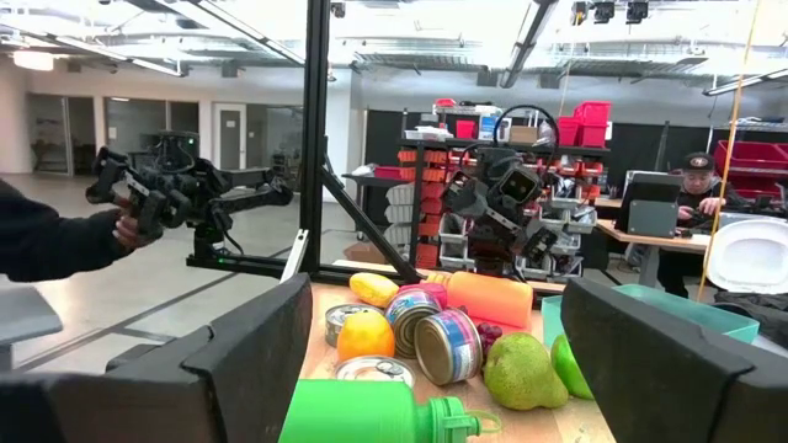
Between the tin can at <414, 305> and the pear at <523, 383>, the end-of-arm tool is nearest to the pear.
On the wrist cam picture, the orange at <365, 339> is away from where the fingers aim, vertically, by twenty-four centimetres down.
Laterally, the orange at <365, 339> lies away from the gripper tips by five centimetres to the left.
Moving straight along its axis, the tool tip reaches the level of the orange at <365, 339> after twenty-nine centimetres.
